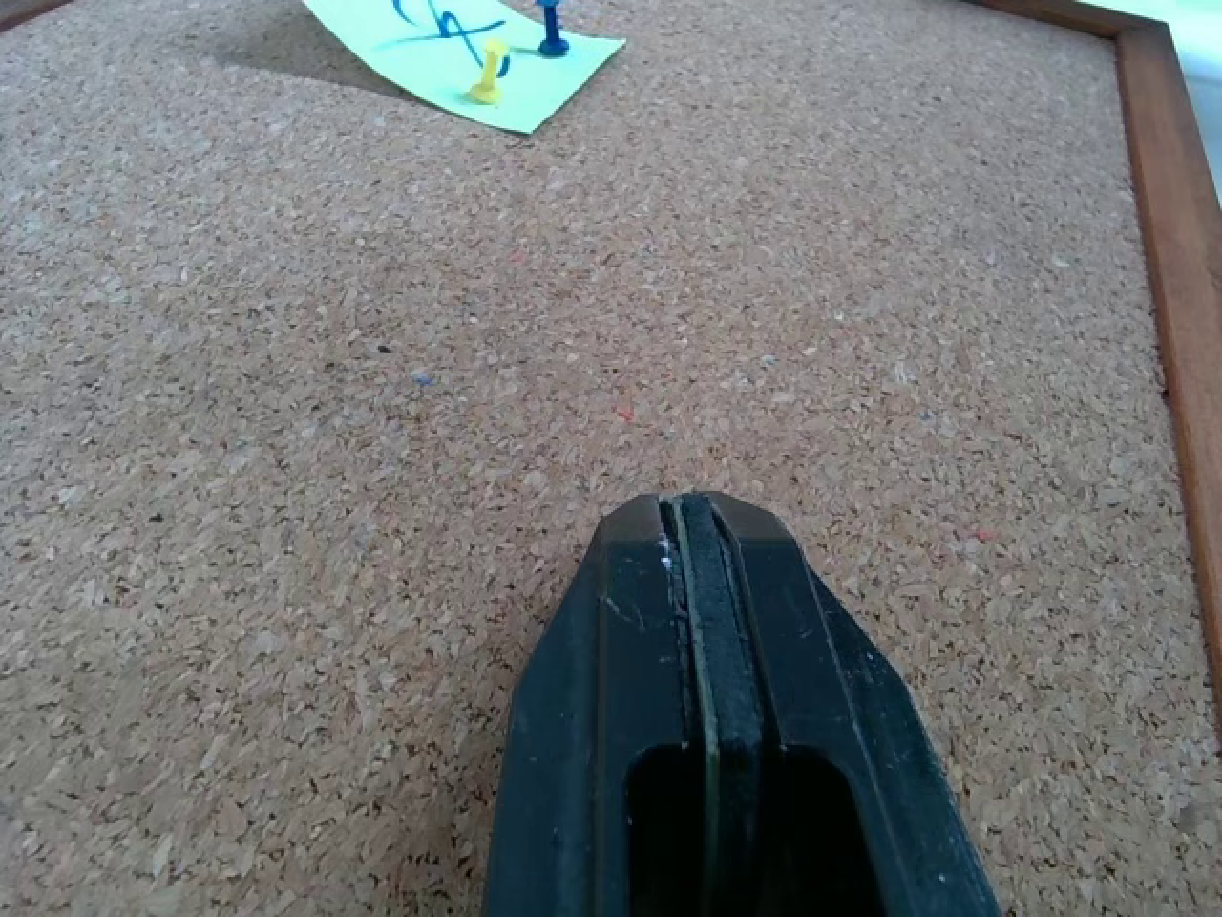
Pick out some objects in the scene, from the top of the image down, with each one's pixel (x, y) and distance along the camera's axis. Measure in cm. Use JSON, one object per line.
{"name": "blue push pin", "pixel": [552, 44], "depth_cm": 18.8}
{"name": "green sticky note", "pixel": [432, 50], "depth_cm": 18.1}
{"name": "yellow push pin", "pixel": [485, 90], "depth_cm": 17.5}
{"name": "cork board", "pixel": [323, 388], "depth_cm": 11.9}

